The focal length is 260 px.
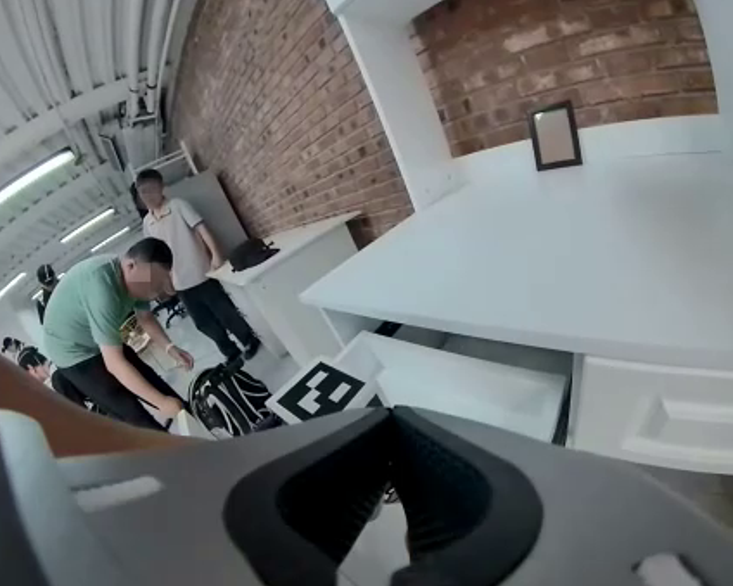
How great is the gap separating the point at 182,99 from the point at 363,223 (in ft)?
8.058

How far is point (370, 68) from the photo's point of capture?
467 mm

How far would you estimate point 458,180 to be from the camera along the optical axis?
69.2cm

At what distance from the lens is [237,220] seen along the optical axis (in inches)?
88.24

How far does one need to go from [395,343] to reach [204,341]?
10.122 ft

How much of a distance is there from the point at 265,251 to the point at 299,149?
1.986 feet

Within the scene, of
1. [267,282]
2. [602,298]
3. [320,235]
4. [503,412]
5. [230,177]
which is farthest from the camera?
[230,177]

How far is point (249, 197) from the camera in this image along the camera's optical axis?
1.979 m

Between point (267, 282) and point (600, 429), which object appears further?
point (267, 282)

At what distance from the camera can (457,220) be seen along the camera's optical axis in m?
0.443

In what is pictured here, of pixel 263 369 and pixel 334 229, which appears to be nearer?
pixel 334 229

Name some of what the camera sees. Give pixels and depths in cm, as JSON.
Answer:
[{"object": "open drawer", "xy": [465, 384], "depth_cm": 34.7}]

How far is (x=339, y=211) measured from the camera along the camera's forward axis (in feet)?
4.315

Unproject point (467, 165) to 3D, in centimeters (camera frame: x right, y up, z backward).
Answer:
(28.5, 36.5, -65.8)

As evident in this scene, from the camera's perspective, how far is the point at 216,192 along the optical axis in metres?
2.080

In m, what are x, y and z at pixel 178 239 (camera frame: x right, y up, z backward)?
(-1.350, 0.363, -1.652)

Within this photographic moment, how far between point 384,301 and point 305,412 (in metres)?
0.155

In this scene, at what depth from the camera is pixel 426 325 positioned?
0.246 meters
